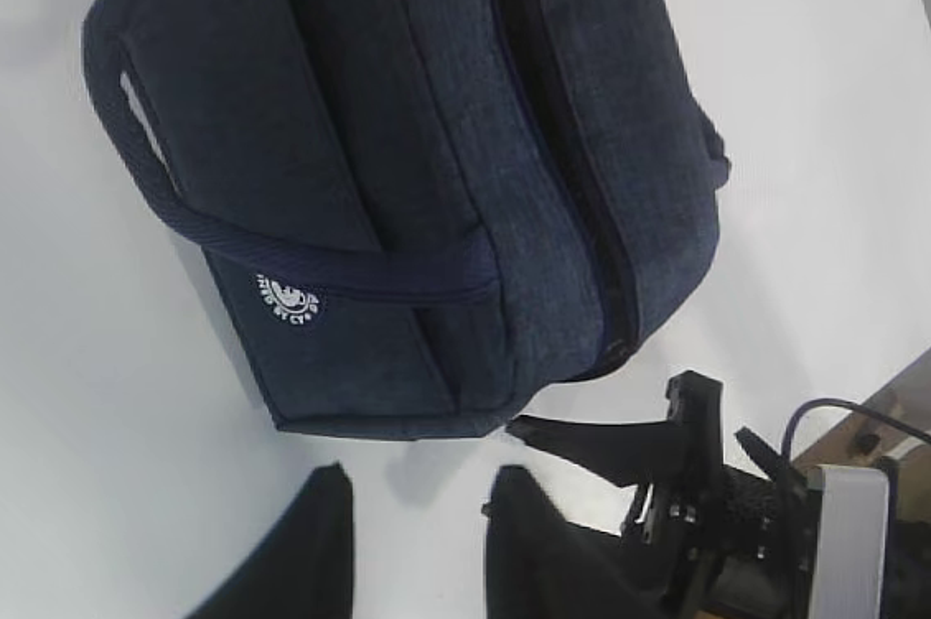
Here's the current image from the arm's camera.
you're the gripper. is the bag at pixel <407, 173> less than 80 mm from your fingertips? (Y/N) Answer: N.
